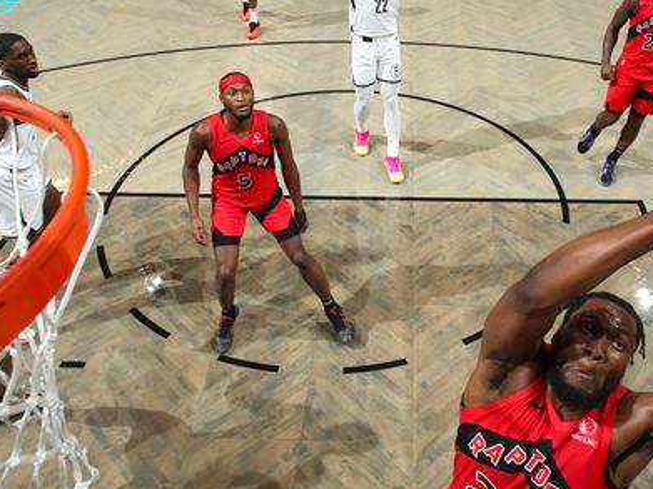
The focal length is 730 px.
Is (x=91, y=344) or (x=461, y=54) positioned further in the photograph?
(x=461, y=54)

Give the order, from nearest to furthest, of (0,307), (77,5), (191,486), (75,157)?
(0,307)
(75,157)
(191,486)
(77,5)

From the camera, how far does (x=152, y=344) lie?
14.5ft

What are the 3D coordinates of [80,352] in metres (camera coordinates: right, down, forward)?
(-1.39, 0.61, 4.39)

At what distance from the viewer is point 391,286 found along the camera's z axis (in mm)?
4673

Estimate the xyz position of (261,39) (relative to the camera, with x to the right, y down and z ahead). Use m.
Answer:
(-0.69, -2.22, 7.88)

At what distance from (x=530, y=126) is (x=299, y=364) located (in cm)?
325

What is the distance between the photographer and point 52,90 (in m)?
7.02

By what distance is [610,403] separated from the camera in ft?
6.91

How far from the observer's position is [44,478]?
377cm

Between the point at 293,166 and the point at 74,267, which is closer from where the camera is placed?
the point at 74,267

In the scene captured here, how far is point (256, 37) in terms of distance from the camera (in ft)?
25.9

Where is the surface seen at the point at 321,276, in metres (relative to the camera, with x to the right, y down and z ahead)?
(-0.02, 0.18, 4.21)

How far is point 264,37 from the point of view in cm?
792

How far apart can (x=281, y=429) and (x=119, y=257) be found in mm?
1846

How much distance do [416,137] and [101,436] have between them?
3.50m

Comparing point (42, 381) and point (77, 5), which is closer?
point (42, 381)

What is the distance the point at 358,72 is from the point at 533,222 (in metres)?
1.71

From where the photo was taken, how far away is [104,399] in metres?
4.11

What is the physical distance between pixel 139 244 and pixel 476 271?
2293 millimetres

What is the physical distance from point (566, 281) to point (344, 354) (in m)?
2.60

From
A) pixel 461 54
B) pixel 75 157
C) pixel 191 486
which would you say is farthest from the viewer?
pixel 461 54

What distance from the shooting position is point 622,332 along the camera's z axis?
6.68 feet
